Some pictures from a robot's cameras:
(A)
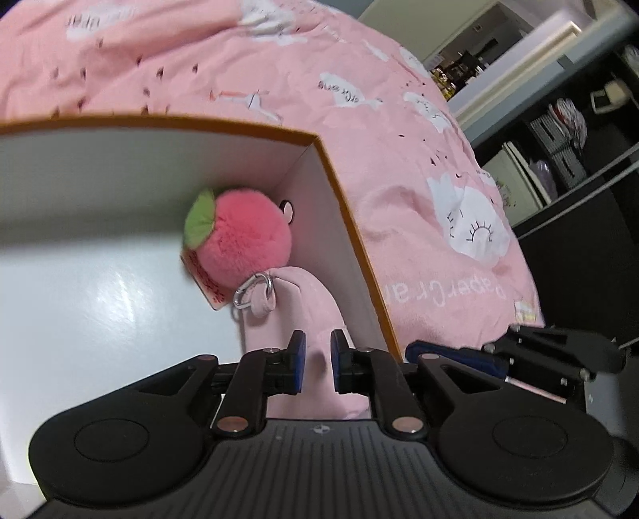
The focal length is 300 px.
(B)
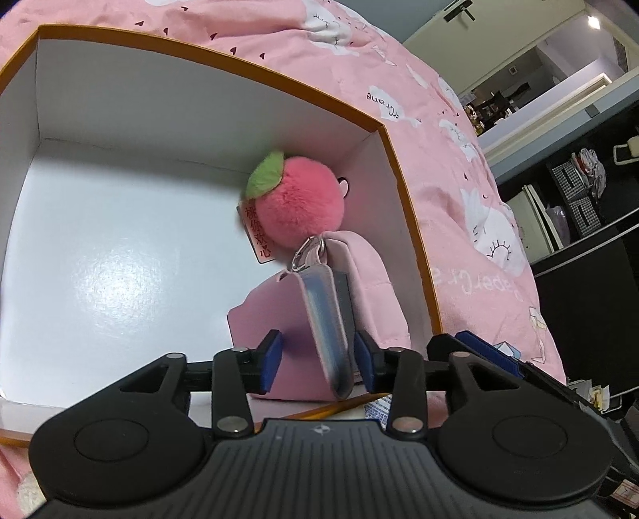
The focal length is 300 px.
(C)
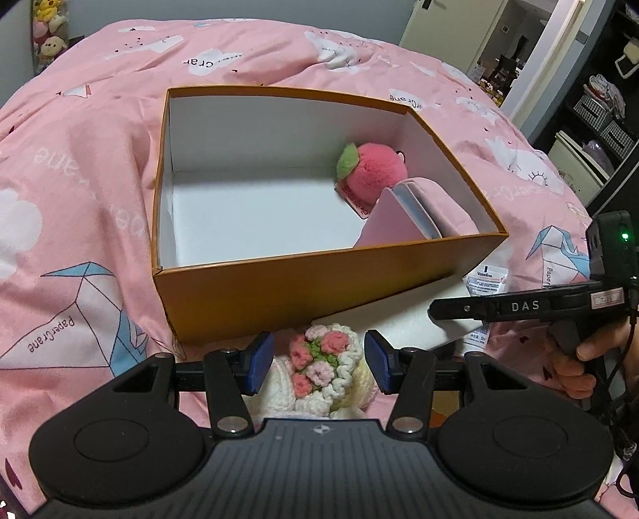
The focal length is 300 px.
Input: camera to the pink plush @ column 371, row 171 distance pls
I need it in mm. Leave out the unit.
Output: 340
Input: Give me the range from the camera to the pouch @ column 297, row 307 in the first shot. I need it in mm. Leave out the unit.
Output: 196
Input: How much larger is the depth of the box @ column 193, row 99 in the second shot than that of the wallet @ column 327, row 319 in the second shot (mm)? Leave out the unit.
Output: 34
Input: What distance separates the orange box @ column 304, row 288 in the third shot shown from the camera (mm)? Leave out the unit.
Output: 198
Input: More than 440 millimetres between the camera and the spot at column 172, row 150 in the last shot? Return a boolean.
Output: False
